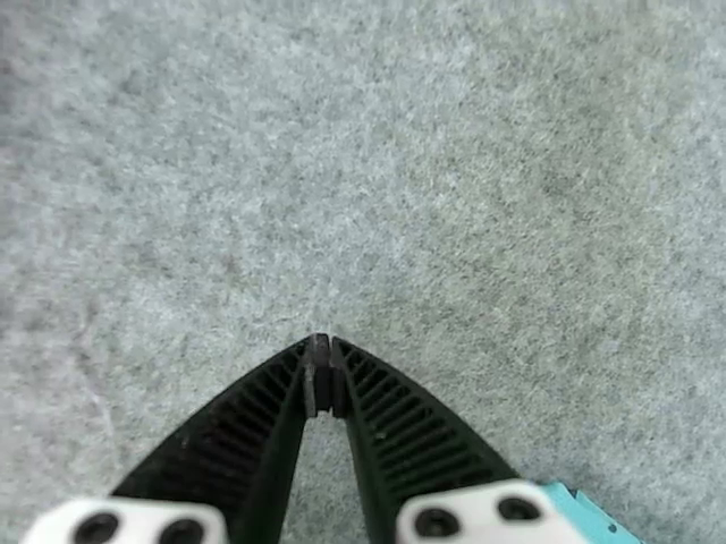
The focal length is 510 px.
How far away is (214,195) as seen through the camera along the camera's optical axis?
0.14 metres

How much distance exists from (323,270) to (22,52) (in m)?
0.10

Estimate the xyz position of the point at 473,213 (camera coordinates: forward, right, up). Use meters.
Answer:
(0.161, 0.038, 0.016)

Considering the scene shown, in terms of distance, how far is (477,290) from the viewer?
0.543ft

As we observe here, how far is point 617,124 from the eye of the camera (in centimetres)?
16.6

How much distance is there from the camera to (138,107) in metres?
0.14

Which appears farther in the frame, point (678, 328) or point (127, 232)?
point (678, 328)

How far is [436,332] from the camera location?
165mm

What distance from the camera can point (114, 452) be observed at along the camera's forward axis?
0.493 ft

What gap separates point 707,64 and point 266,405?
0.576ft

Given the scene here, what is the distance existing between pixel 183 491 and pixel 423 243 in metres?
0.10

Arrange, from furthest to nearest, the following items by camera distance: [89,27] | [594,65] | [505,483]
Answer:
[594,65], [89,27], [505,483]

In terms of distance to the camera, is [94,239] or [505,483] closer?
[505,483]

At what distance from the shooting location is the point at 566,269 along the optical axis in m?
0.17

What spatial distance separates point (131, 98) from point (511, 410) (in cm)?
15.0

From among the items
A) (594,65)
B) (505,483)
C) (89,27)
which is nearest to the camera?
(505,483)

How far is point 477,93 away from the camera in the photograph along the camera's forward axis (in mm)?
155

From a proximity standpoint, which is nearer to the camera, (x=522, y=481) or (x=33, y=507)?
(x=522, y=481)

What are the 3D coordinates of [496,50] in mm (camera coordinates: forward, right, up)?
(153, 43, 63)

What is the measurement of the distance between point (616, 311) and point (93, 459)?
0.564 ft

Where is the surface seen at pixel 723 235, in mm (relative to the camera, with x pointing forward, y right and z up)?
(181, 131, 10)

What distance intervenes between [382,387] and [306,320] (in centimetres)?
5.4

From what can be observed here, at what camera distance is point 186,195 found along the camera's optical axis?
0.14 meters
